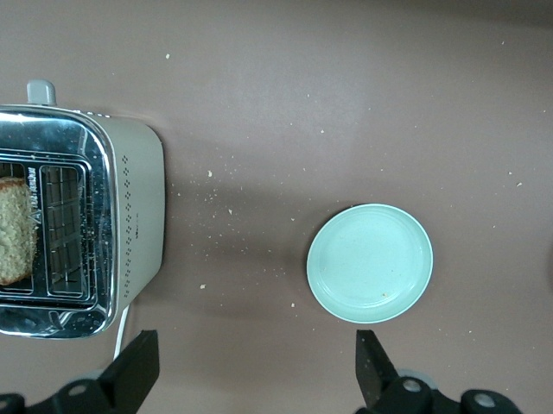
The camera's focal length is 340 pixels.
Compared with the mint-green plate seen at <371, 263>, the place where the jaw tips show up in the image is lower.
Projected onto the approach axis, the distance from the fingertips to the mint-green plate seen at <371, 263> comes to 37.3 cm.
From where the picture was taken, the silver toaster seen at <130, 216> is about 37.8 cm away.
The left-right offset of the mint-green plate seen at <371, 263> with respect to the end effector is 15.8 cm to the right.
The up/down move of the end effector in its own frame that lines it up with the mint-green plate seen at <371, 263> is 5.6 cm down.
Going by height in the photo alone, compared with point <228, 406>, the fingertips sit higher.
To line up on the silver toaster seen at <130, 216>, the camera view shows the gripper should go up.
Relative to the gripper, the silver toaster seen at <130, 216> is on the left.
